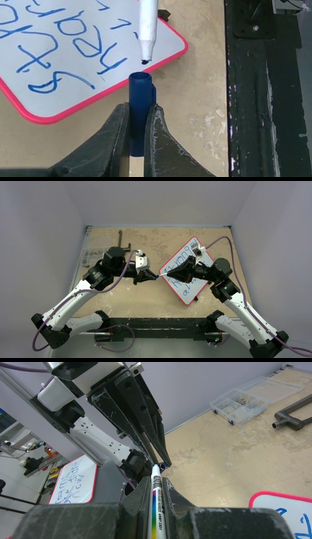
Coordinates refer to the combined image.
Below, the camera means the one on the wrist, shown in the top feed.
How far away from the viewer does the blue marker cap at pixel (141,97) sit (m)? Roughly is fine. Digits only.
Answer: 0.14
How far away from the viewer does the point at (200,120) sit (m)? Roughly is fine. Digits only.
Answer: 0.46
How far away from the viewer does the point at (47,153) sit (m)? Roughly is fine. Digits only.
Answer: 0.44
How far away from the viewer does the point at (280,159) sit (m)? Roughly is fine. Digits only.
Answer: 0.43
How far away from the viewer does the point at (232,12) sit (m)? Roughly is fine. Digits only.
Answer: 0.51
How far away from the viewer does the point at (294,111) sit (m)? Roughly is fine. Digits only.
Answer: 0.45
